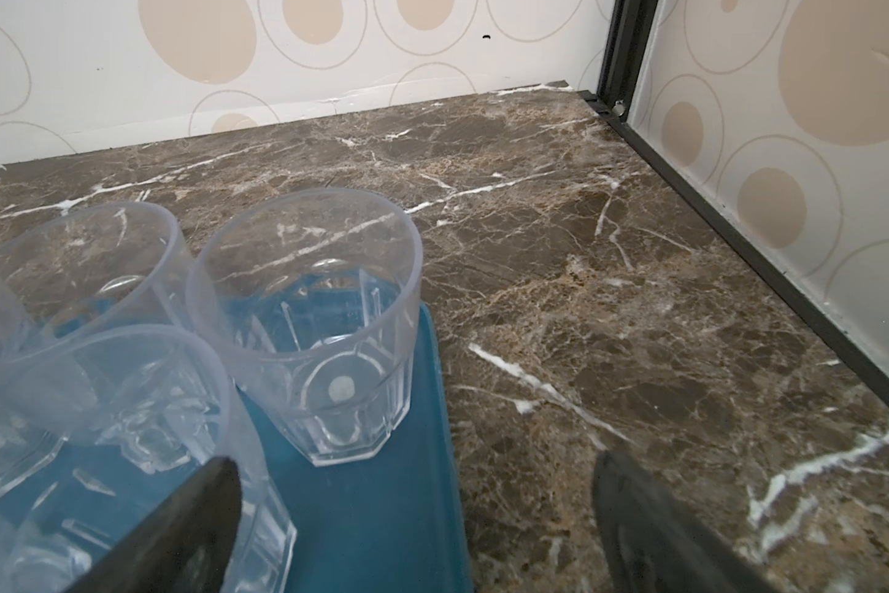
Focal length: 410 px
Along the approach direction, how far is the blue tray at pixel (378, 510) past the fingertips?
about 44 mm
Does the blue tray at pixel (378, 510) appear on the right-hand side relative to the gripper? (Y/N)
N
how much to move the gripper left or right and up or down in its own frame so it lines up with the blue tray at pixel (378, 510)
left by 16 mm, then down by 82 mm
